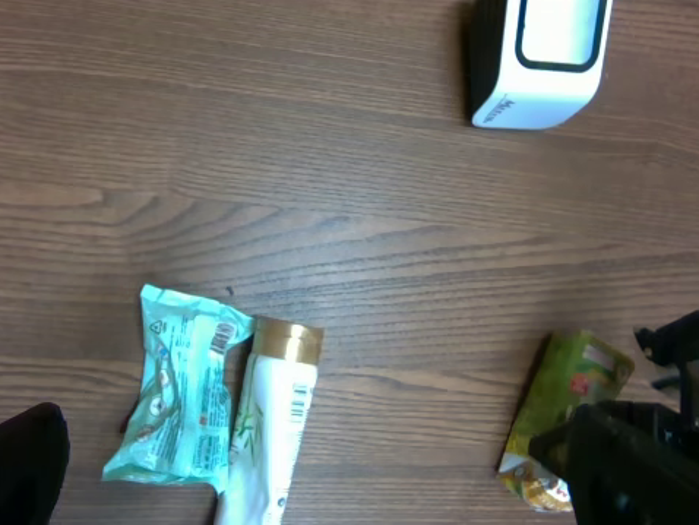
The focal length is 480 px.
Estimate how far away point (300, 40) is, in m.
0.386
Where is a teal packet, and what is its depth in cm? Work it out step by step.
Location: (171, 452)
Endpoints: (163, 482), (202, 299)
Apparent size = √((202 - 163)² + (482 - 299)²) = 187 px
True size ≈ 12.1 cm
Depth = focal length × true size / apparent size = 480 × 12.1 / 187 = 31.1 cm
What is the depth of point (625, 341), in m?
0.417
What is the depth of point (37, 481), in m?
0.082
